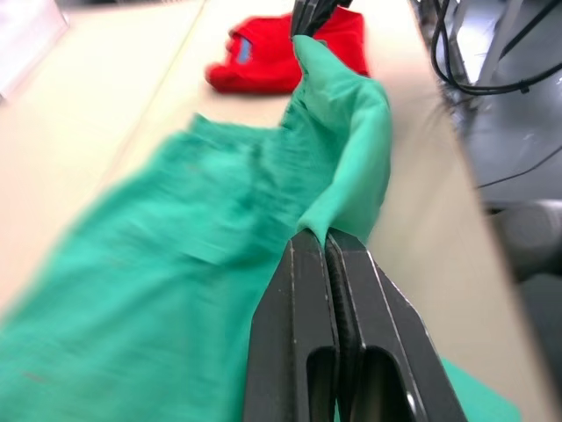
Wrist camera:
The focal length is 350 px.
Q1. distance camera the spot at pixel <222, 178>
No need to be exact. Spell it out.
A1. three hundred forty-eight millimetres

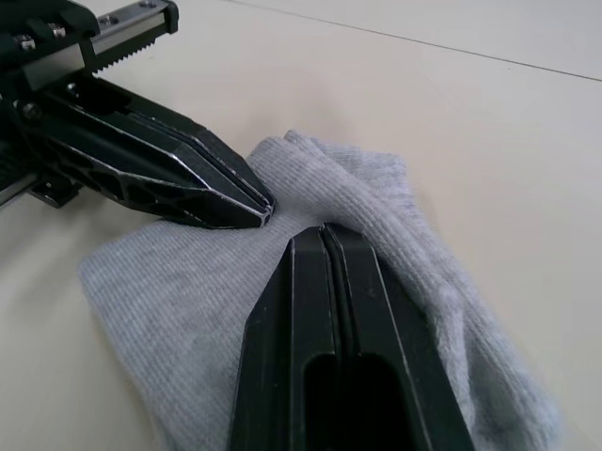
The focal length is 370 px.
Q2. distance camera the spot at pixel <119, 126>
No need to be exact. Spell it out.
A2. one hundred twelve millimetres

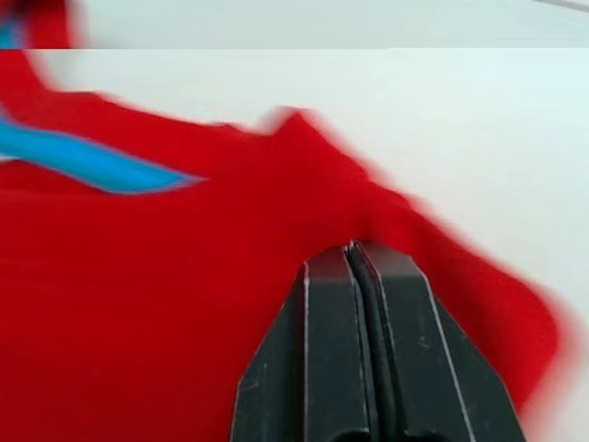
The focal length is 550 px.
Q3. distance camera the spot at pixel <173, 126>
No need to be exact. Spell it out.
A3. one hundred fifty-three millimetres

